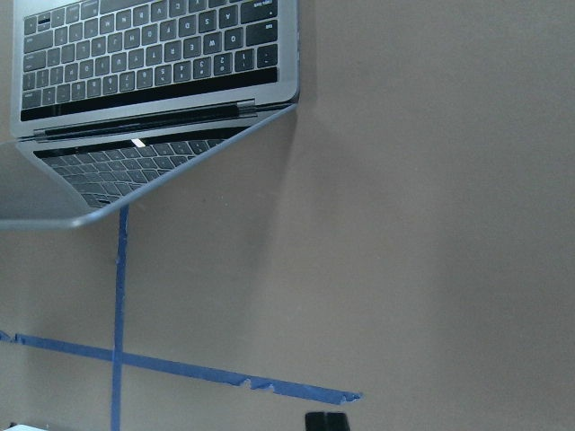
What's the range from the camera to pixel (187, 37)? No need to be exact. Roughly 13 in from the viewpoint.
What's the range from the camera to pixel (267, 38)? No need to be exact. Roughly 12 in from the viewpoint.
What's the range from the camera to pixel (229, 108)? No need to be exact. Roughly 13 in from the viewpoint.
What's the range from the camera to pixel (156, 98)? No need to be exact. Roughly 14 in from the viewpoint.
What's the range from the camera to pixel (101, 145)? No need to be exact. Roughly 15 in from the viewpoint.
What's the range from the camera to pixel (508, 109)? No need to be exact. Roughly 10 in from the viewpoint.
